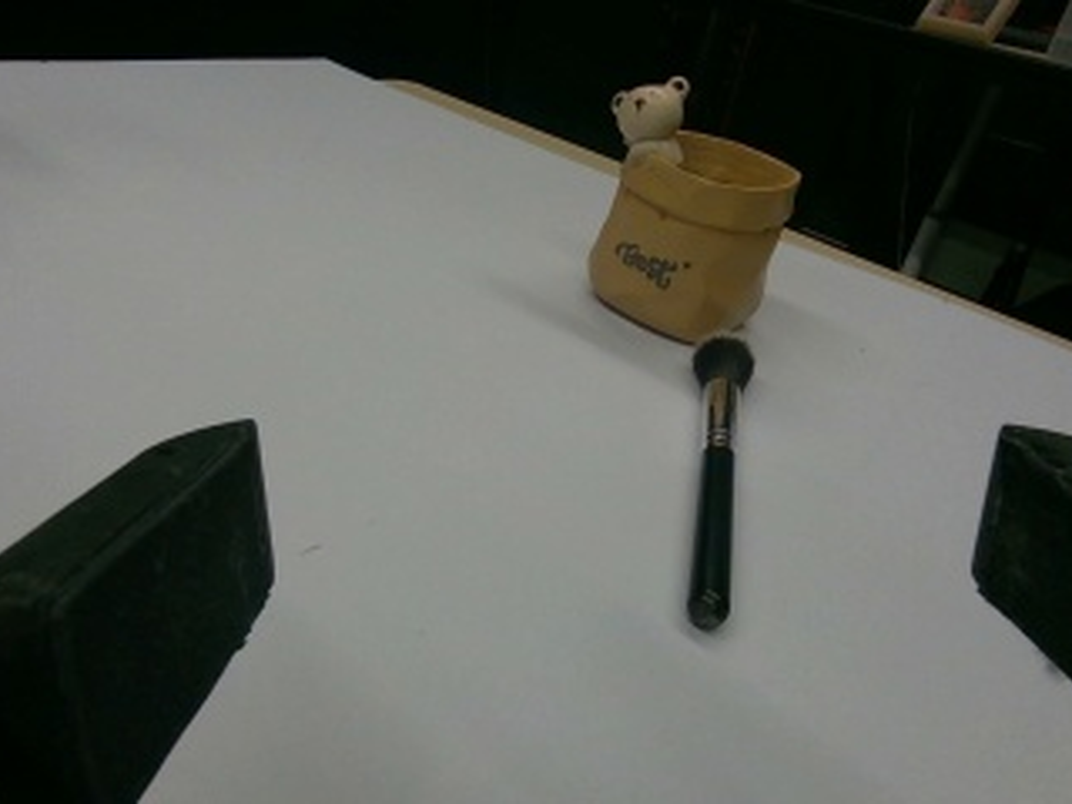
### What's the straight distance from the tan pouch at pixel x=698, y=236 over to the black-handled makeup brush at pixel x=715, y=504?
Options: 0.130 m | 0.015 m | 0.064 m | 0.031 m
0.130 m

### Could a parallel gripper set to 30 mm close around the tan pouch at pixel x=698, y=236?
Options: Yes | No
No

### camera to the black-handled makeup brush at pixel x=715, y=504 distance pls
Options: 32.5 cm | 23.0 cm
23.0 cm

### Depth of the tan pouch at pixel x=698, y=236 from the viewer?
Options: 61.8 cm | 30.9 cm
30.9 cm

